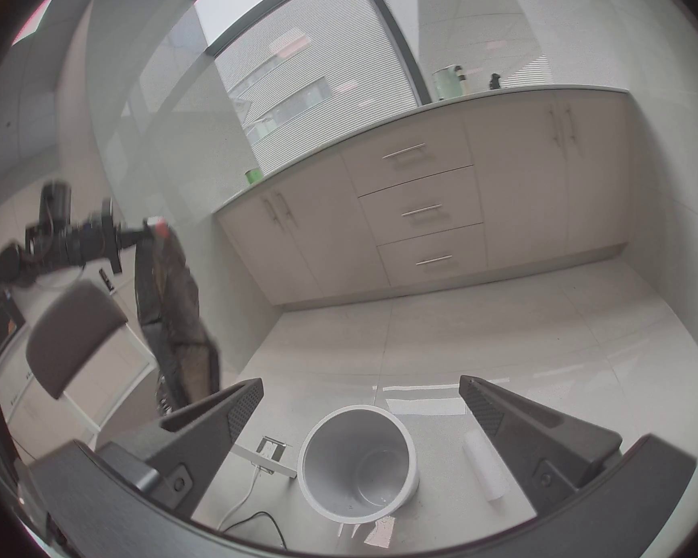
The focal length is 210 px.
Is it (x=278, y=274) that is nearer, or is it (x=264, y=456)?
(x=264, y=456)

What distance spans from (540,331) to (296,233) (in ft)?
3.58

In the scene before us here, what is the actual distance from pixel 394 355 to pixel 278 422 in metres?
0.53

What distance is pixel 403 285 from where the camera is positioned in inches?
37.86

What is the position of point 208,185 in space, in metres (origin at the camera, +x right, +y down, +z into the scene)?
(-0.803, -0.527, 0.997)

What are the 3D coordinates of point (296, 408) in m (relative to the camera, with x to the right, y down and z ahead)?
(-0.207, 0.502, 0.725)

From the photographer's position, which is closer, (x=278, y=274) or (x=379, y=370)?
(x=379, y=370)

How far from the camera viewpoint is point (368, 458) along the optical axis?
473 millimetres

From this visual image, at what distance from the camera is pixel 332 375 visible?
2.654ft

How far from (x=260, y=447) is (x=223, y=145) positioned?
1.62m

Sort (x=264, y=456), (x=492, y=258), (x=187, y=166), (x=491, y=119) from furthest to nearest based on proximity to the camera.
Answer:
(x=187, y=166) > (x=492, y=258) > (x=264, y=456) > (x=491, y=119)

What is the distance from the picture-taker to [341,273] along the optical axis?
102.5 centimetres

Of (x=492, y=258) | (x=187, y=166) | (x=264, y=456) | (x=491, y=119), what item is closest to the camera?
(x=491, y=119)

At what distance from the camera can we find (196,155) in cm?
92.1

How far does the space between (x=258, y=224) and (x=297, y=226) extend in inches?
8.98

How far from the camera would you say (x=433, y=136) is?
59.0cm

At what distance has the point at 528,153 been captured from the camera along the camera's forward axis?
50.4 cm

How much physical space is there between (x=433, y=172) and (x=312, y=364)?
931 millimetres

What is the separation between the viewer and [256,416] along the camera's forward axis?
0.74 m

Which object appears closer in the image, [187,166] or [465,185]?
[465,185]

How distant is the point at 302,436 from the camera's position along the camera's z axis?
2.006 feet

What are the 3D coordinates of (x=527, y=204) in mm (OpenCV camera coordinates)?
(665, -278, 598)

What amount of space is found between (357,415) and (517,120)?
990mm
